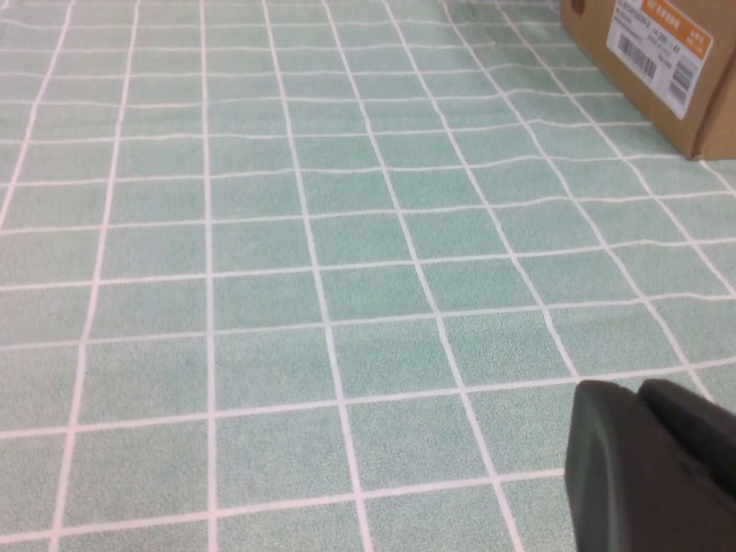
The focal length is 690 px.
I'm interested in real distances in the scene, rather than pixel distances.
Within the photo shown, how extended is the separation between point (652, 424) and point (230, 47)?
0.451 meters

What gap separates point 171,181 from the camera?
1.186 ft

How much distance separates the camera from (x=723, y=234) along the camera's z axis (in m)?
0.348

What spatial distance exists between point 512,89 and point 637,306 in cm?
20.5

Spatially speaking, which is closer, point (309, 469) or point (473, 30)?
point (309, 469)

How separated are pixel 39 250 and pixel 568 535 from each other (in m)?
0.250

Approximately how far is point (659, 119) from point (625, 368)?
21.1cm

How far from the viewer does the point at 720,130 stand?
38.9cm

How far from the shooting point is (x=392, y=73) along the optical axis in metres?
0.468

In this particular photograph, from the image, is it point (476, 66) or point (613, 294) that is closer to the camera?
point (613, 294)

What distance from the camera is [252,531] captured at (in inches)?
8.68

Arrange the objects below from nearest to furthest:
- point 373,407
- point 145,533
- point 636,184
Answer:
1. point 145,533
2. point 373,407
3. point 636,184

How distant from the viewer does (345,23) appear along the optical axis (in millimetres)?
526

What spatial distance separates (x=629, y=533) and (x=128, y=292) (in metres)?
0.263

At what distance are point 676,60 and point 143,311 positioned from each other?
0.327 meters

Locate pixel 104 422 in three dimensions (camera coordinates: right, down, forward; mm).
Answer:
(-92, 48, 248)

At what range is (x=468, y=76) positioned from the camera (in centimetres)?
47.0

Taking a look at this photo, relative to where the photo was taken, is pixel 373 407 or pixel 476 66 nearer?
pixel 373 407

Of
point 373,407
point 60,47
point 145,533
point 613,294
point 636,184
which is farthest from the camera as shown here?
point 60,47

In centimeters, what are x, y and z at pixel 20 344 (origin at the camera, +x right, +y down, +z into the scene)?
(-13.4, 2.3, 27.3)

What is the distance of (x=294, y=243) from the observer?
32.8 cm

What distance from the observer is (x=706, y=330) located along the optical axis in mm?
297

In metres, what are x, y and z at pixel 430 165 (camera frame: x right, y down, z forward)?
(0.037, -0.067, 0.385)
